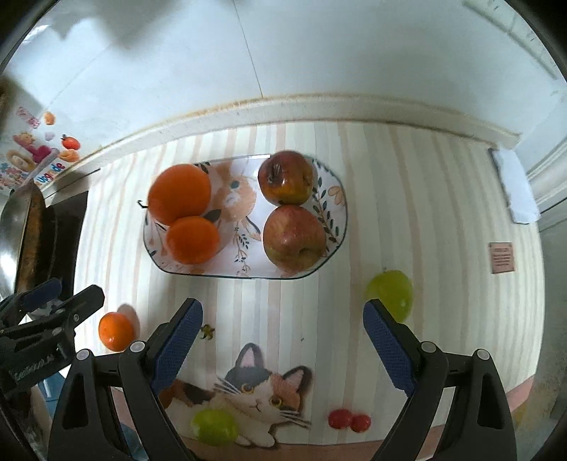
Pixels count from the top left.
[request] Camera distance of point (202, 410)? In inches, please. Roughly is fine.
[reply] Depth: 8 in.
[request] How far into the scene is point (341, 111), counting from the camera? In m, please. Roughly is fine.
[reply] 0.29 m or so.
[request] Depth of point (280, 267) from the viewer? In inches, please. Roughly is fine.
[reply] Close to 8 in.
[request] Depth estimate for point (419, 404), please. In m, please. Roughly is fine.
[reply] Close to 0.04 m.
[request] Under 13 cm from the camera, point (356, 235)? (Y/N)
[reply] N
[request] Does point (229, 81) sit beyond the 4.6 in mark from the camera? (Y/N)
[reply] Y
